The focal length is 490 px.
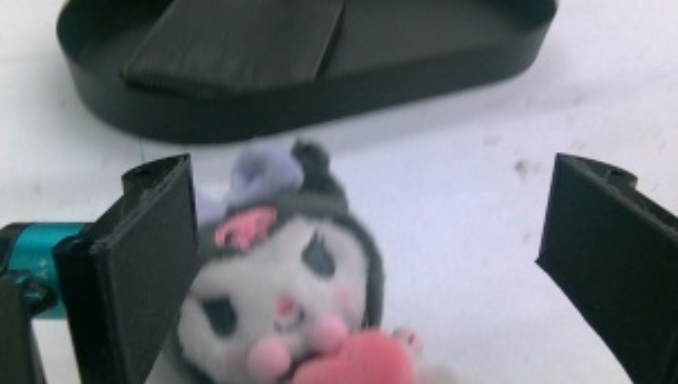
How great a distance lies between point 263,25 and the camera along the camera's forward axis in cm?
27.7

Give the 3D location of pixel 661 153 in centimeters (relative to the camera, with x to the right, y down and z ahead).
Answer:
(16.8, -2.0, 25.7)

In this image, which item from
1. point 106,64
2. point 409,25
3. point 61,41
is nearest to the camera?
point 61,41

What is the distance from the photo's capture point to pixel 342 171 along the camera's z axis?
0.23 m

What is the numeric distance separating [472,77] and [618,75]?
0.352 feet

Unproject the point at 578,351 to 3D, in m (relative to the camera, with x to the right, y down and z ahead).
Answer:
(0.085, 0.057, 0.177)

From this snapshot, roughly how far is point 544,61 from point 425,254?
18.1 cm

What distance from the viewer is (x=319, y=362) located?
0.12 meters

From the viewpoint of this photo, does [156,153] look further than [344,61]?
No

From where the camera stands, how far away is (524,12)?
1.079 feet

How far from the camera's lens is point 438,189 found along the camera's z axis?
0.23 m

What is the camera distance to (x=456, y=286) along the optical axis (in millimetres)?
191

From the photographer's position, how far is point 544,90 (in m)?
0.29

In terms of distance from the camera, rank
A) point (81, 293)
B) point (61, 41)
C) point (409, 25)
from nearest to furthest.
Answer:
point (81, 293)
point (61, 41)
point (409, 25)

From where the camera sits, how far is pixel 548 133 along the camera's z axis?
26.1 cm

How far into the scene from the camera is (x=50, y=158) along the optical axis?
218 mm

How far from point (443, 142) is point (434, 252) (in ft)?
0.23

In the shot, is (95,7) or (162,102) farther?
(95,7)

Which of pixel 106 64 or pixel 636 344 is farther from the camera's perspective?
pixel 106 64

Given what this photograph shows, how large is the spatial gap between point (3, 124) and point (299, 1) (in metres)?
0.18

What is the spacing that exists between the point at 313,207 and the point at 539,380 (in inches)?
3.92

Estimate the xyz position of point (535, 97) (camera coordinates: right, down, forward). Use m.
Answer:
(0.113, -0.055, 0.282)

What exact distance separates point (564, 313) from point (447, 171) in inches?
3.15
